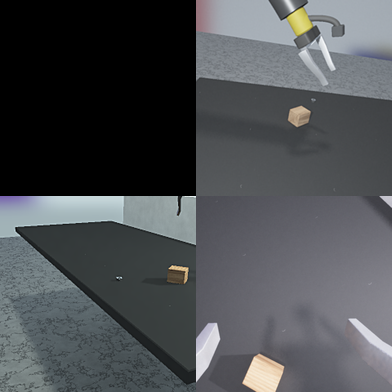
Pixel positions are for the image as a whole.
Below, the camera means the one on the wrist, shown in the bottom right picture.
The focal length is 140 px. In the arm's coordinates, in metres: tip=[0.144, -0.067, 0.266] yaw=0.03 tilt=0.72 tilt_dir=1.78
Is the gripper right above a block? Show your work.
Block: at (263, 374)
Where the gripper would land if it went straight down: (288, 332)
Error right in the image ≈ -0.043 m
Error up in the image ≈ -0.062 m
Image right, in the arm's axes = (cos(yaw), sin(yaw)) = (cos(0.03), sin(0.03)) = (1.000, 0.030)
Image up, in the arm's axes = (-sin(yaw), cos(yaw)) = (-0.030, 1.000)
Move = error right * image right + error up * image up = -0.043 * (1.000, 0.030) + (-0.062) * (-0.030, 1.000) = (-0.041, -0.063) m
Goal = tip + move = (0.144, -0.067) + (-0.041, -0.063) = (0.103, -0.130) m
Distance to move = sqrt((-0.041)^2 + (-0.063)^2) = 0.075 m
Lined up (within 0.02 m)? 0.075 >= 0.02, so no
